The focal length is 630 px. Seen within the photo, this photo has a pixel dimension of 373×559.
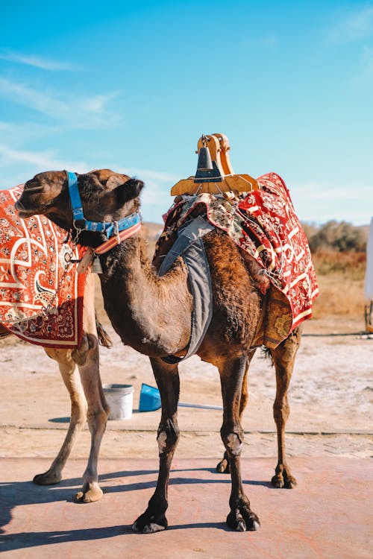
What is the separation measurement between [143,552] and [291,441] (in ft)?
9.90

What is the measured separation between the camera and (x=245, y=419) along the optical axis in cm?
777

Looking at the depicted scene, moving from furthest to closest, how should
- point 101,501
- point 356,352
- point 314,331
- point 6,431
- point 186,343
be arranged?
point 314,331 > point 356,352 > point 6,431 > point 101,501 > point 186,343

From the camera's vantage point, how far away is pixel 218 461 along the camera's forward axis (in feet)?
19.2

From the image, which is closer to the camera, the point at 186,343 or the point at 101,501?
the point at 186,343

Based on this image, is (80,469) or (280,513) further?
(80,469)

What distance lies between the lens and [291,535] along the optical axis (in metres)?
4.21

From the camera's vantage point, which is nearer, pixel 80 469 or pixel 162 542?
pixel 162 542

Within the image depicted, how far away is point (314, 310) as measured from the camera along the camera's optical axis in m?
18.6

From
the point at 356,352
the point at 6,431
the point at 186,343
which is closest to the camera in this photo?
the point at 186,343

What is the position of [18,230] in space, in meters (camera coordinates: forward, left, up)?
(4.68, 1.25, 0.36)

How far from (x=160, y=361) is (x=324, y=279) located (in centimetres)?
2388

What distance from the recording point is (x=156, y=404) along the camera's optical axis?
317 inches

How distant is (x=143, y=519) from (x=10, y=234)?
224cm

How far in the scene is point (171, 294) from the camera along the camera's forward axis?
391cm

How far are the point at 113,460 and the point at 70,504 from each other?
105 centimetres

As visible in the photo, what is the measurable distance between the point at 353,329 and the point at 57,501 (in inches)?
466

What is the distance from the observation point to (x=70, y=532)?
168 inches

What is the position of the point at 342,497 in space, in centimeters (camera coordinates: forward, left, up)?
(490, -121, -170)

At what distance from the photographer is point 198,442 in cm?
663

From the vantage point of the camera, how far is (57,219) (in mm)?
3492

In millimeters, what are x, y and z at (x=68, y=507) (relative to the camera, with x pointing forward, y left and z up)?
(4715, 887, -1715)

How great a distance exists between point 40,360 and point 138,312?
326 inches
